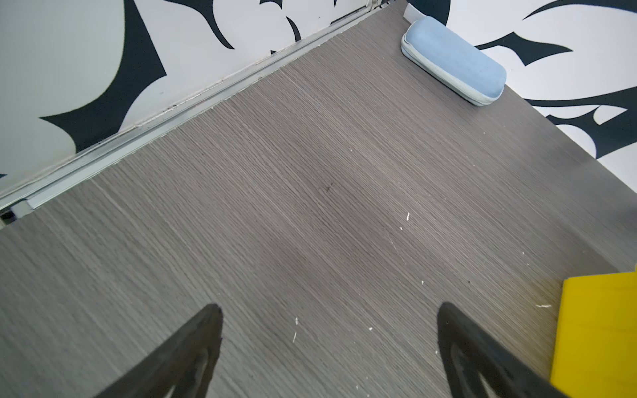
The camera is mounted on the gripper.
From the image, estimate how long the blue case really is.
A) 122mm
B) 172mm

B)

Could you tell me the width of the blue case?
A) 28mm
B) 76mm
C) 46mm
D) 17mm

B)

